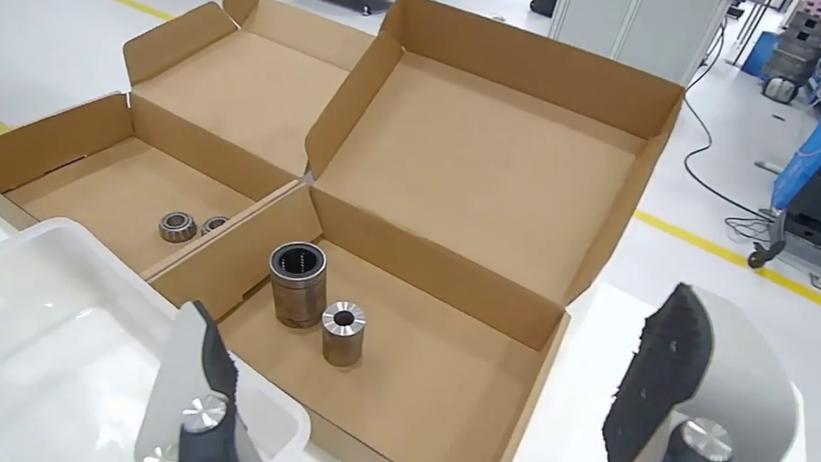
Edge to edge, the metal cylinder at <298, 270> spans 48 millimetres.
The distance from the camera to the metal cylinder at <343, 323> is 388 millimetres.
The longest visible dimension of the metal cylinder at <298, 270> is 82 millimetres.
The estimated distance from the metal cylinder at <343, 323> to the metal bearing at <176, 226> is 239 millimetres.
